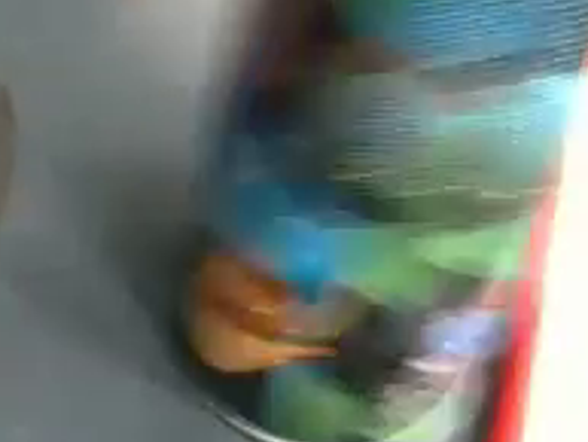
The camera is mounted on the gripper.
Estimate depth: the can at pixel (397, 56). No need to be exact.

approx. 13 centimeters

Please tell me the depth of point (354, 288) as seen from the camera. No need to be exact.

approx. 16 centimeters

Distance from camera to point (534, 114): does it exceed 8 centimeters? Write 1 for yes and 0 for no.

1

